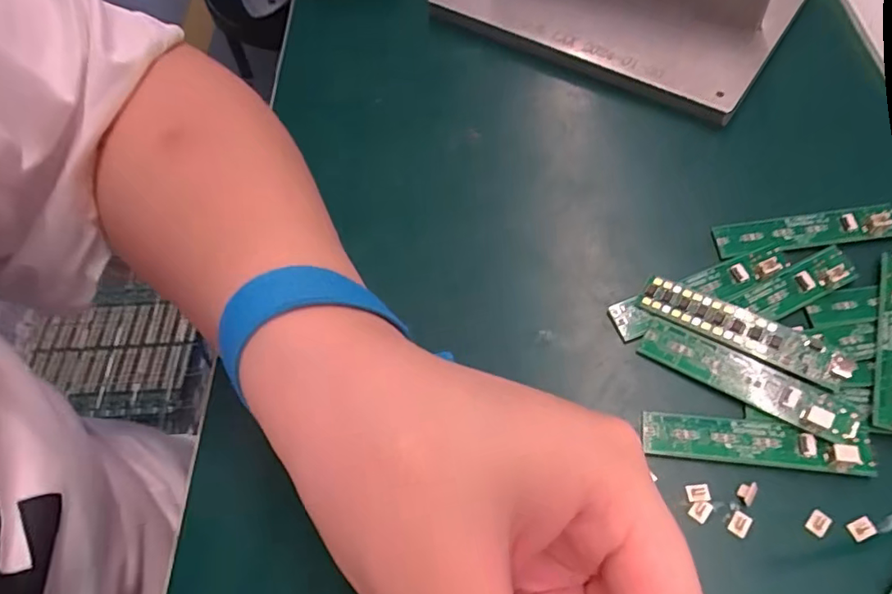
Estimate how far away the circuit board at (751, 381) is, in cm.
21.1
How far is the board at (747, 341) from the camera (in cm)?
21.8
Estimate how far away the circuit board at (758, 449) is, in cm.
20.1
